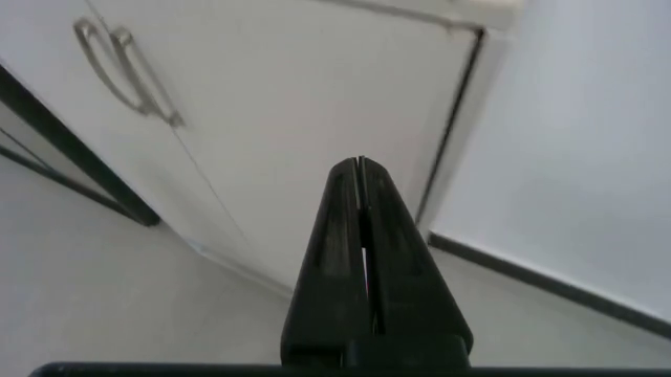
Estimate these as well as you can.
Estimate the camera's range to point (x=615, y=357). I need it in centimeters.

78.5

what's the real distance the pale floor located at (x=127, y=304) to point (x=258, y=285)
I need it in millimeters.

361

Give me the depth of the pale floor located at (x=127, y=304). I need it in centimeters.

91.1

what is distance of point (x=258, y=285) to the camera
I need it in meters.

0.895

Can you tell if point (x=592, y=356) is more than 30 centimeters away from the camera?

Yep

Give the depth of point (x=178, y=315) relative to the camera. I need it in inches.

34.8

